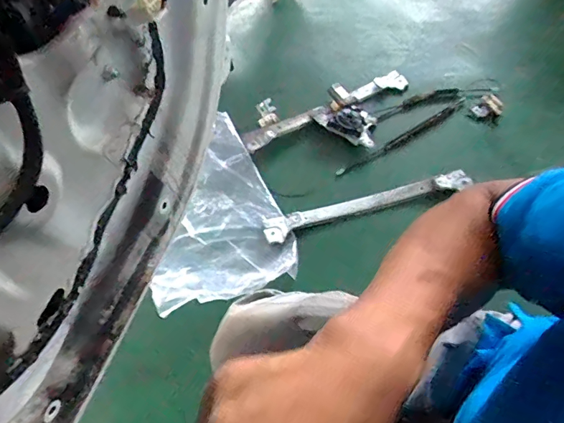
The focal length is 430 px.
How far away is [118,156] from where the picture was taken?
375mm

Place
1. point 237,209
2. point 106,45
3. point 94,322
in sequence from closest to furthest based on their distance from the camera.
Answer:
point 106,45 < point 94,322 < point 237,209

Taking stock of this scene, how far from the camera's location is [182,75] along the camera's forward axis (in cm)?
42.1

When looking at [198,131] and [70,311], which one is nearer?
[70,311]

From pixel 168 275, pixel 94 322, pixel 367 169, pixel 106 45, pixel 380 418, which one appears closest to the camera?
pixel 380 418

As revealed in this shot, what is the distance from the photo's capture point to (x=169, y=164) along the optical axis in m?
0.43

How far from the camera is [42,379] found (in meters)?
0.34

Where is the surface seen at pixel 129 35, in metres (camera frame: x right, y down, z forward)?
(-0.123, -0.142, 0.348)

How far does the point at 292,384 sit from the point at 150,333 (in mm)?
698

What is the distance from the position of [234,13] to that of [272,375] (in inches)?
56.66

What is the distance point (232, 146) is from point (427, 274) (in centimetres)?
87.8

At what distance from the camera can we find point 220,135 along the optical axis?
1.14 m

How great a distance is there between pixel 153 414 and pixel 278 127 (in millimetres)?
700

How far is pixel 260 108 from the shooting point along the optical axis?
1128 millimetres

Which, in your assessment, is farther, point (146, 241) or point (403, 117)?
point (403, 117)

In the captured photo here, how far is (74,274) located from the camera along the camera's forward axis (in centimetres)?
35.8

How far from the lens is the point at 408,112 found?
1.19 metres

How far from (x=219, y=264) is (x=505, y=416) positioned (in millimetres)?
664

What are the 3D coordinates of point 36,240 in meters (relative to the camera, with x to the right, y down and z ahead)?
(-0.175, 0.021, 0.309)

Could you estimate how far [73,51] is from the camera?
0.973 feet

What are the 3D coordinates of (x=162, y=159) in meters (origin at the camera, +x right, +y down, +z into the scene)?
(-0.117, -0.051, 0.423)

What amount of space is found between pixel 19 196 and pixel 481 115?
3.852ft

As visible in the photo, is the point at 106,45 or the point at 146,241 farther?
the point at 146,241
